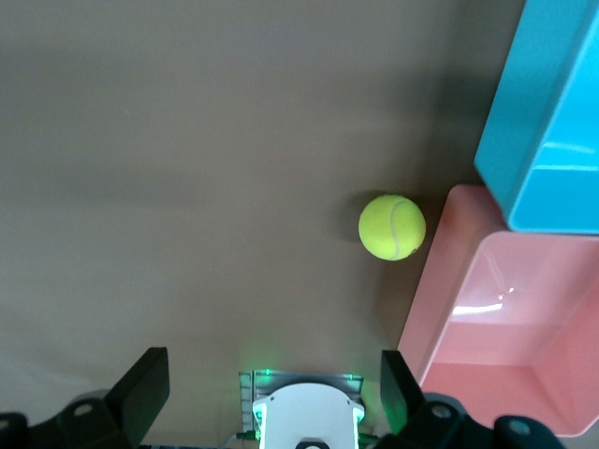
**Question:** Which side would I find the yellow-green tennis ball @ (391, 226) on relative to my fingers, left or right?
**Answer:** Right.

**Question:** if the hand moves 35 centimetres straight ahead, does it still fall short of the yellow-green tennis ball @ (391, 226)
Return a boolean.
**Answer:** false

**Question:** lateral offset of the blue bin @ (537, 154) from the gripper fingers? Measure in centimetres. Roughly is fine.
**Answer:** Approximately 18 centimetres right.

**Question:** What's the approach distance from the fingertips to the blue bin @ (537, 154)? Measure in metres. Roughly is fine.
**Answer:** 0.10 metres in the pointing direction.

